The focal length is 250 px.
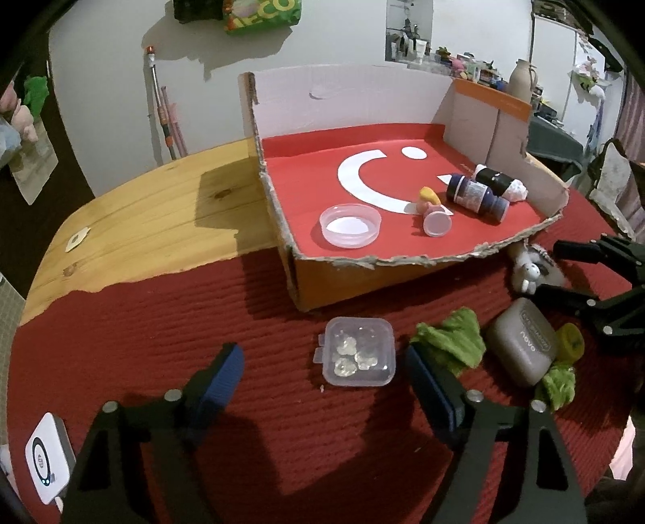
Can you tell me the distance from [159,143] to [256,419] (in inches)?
48.36

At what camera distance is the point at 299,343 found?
11.8 centimetres

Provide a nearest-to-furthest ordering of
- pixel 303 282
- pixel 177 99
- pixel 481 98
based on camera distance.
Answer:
1. pixel 303 282
2. pixel 481 98
3. pixel 177 99

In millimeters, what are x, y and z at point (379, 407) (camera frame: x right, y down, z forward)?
(25, 57, 98)

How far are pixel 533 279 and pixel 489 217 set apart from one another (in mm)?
80

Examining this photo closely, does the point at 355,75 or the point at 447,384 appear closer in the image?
the point at 447,384

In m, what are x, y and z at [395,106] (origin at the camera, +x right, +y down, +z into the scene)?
(0.083, -0.197, 0.223)

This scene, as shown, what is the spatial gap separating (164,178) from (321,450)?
1.084ft

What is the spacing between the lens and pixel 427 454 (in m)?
0.08

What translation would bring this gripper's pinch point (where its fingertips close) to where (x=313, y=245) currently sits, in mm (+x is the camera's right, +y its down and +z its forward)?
(-6, -55, 18)

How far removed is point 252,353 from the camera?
11.5cm

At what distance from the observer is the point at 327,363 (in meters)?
0.11

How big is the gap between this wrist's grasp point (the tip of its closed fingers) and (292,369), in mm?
26

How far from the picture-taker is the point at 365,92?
0.669ft

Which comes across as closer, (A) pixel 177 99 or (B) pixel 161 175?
(B) pixel 161 175

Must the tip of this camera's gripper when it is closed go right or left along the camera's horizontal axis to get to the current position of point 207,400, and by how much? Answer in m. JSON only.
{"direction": "left", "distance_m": 0.039}

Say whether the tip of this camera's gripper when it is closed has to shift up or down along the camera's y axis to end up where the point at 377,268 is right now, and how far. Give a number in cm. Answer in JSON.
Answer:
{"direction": "up", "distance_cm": 3.9}

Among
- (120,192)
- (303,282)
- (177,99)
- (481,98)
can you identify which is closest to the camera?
(303,282)

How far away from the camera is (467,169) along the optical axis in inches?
8.82

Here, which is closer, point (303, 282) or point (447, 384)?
point (447, 384)

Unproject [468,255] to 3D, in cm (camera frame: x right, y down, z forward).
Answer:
(6.5, -1.1, 9.7)

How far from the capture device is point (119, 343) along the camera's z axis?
0.377ft

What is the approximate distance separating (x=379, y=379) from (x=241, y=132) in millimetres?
1164

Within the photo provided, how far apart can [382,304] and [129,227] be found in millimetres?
249

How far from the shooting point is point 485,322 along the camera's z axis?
119 millimetres

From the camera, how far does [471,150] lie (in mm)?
233

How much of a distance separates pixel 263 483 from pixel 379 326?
0.09 metres
